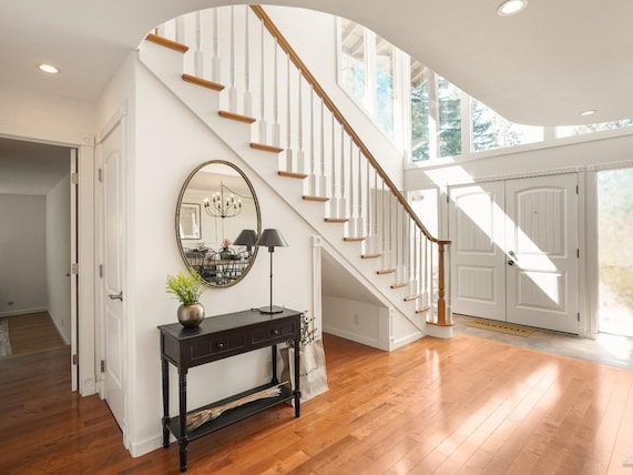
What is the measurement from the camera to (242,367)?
2.58m

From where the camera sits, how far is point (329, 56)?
5035 millimetres

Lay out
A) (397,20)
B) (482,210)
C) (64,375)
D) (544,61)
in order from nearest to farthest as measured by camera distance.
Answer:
(397,20), (544,61), (64,375), (482,210)

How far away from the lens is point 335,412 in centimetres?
258

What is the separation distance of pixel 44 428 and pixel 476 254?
5.37m

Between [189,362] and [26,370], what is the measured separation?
2.75 metres

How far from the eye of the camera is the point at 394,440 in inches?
88.4

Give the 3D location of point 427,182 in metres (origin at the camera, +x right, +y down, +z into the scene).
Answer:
(1.87, -0.93, 5.81)

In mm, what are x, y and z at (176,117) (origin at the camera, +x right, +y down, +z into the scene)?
(-932, -801, 2236)

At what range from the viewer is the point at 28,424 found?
2398 millimetres

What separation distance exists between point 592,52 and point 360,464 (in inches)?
117

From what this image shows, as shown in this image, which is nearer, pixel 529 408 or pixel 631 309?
pixel 529 408

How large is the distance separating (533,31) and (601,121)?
2258 millimetres

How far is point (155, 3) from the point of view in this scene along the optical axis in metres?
1.65

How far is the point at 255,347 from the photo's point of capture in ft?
7.51

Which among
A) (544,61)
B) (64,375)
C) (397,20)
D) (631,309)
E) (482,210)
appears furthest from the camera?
(482,210)

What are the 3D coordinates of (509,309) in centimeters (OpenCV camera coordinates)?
(277, 103, 497)

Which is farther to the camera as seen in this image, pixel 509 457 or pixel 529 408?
pixel 529 408

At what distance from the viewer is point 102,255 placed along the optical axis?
9.03ft

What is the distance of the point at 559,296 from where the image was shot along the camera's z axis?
456cm

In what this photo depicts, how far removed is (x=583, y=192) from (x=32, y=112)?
5837 mm

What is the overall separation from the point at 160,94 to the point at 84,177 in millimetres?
1281

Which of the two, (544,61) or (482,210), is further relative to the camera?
(482,210)
